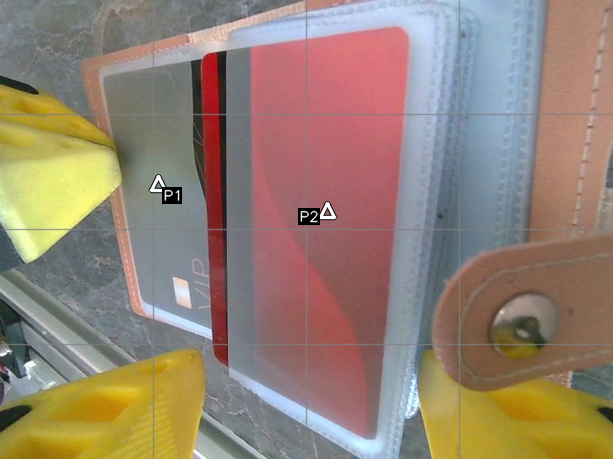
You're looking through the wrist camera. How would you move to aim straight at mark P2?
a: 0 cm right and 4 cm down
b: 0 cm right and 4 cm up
b
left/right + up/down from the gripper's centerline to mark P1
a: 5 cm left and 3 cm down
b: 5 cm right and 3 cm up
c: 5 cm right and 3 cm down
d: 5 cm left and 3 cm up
d
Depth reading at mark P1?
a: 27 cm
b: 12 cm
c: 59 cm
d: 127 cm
b
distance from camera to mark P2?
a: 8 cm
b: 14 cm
a
